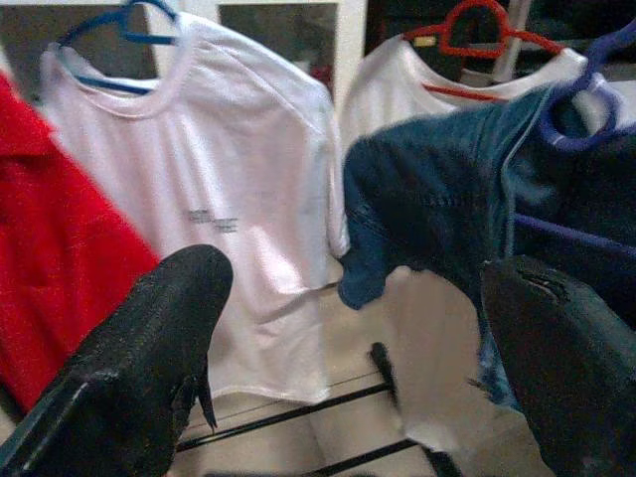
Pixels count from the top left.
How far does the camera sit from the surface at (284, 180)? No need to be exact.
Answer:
37 cm
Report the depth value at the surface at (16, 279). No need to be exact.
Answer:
34 cm
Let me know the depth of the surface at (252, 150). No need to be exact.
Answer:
36 cm
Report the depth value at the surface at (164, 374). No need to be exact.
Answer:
7 cm
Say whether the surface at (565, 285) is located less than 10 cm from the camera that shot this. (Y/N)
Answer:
Y
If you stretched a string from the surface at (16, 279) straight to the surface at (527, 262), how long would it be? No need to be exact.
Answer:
39 cm
